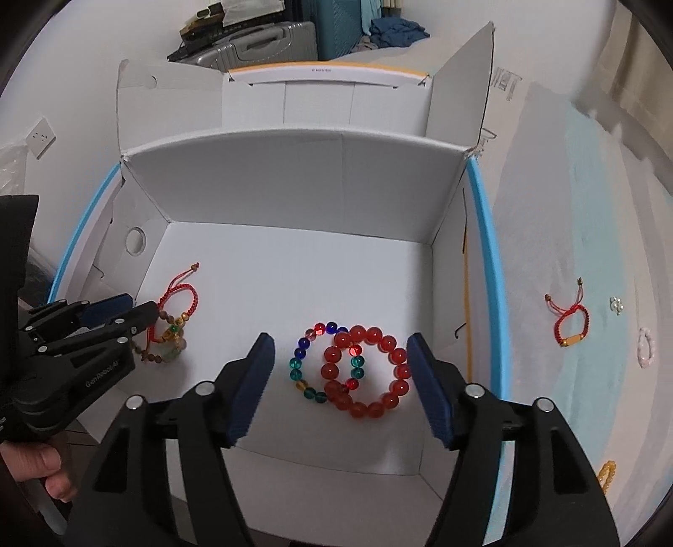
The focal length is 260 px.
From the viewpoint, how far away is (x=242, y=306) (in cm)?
23.1

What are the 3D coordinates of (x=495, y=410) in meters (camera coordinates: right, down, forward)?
(0.046, 0.042, 0.061)

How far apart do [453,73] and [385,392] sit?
1.072ft

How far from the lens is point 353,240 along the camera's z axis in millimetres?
261

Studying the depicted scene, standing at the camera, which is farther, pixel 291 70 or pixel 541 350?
pixel 291 70

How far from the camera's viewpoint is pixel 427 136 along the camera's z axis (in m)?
0.33

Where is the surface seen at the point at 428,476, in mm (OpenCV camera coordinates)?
(63, 150, 141)

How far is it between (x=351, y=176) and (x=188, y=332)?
0.692 feet

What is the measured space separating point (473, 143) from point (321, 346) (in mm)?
202

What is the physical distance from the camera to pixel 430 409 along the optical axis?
79 mm

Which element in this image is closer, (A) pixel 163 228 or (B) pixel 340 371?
(B) pixel 340 371

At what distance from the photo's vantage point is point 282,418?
0.609ft

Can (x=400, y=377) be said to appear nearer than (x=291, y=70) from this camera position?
Yes

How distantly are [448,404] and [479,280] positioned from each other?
8.0 cm

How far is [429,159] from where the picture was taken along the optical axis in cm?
16.8

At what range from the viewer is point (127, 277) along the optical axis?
21.9cm

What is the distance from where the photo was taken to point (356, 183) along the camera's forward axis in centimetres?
20.2
